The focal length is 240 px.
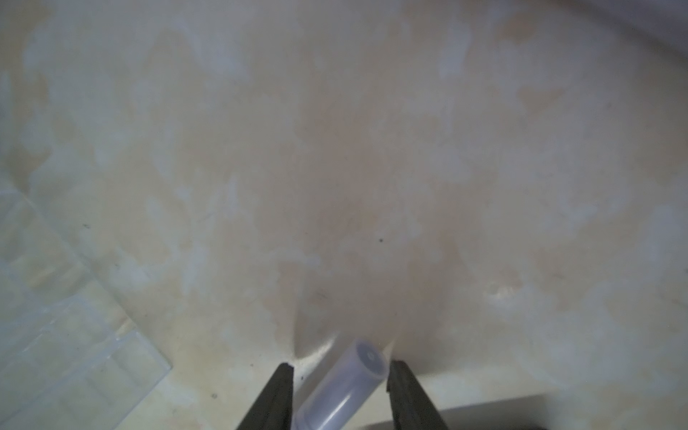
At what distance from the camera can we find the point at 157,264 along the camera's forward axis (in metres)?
0.096

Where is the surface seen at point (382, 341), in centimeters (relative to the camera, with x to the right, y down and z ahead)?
(1.5, 4.6, 9.1)

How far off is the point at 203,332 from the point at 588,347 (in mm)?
146

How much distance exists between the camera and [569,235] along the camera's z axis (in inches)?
3.02

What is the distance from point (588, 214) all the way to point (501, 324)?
0.138ft

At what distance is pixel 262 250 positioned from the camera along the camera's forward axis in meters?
0.089

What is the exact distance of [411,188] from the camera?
0.079 meters

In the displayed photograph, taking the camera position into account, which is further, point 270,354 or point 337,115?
point 270,354

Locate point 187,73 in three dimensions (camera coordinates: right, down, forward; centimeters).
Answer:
(-5.1, -4.3, 8.0)

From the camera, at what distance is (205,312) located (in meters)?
0.098

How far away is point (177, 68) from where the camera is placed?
80 mm

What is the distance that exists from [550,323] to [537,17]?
0.286ft

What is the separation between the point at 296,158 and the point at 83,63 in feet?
0.257

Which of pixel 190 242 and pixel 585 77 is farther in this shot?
pixel 190 242

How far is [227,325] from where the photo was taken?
3.85 inches

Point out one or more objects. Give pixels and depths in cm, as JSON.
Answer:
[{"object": "beige marble tabletop", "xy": [372, 149], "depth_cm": 7.8}]

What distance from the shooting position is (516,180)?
0.076 meters
